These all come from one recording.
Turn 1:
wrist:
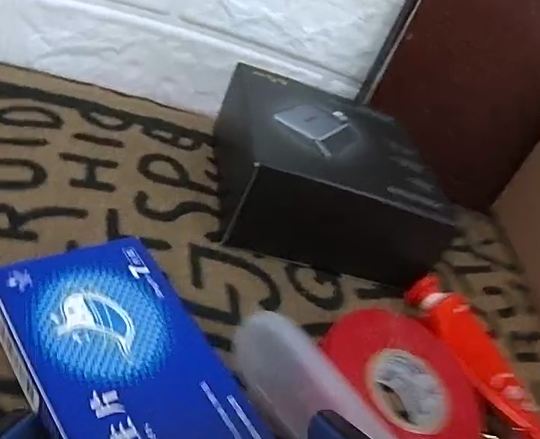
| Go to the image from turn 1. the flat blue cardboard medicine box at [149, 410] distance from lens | 143 mm |
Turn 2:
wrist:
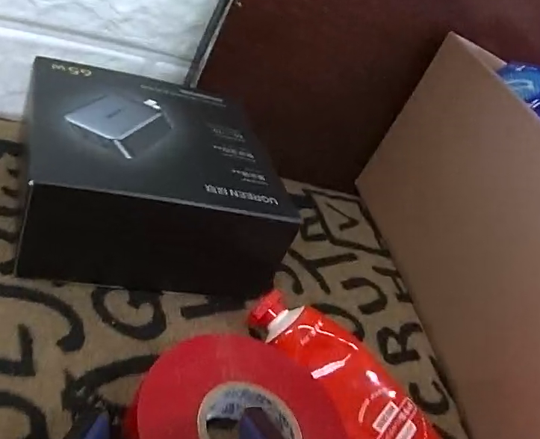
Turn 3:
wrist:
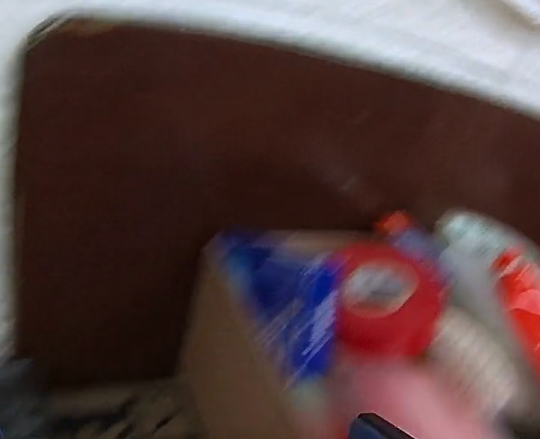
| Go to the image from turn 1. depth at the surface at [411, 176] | 259 mm |
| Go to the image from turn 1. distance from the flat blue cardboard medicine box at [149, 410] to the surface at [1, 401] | 46 mm |
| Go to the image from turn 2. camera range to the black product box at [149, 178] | 188 mm |
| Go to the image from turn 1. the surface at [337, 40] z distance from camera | 325 mm |
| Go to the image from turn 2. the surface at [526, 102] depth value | 259 mm |
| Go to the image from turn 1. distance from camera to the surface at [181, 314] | 172 mm |
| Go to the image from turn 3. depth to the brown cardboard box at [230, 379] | 316 mm |
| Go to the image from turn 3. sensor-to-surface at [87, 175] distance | 302 mm |
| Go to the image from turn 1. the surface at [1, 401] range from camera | 144 mm |
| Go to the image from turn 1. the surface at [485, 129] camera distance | 346 mm |
